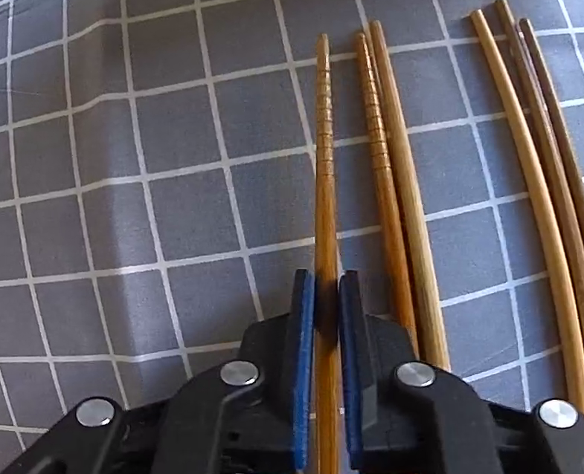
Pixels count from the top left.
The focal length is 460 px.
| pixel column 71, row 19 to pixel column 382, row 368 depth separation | 0.050 meters |
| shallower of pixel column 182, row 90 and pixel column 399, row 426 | Pixel column 399, row 426 |
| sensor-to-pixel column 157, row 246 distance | 0.135 meters |
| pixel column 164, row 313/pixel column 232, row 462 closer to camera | Pixel column 232, row 462 |
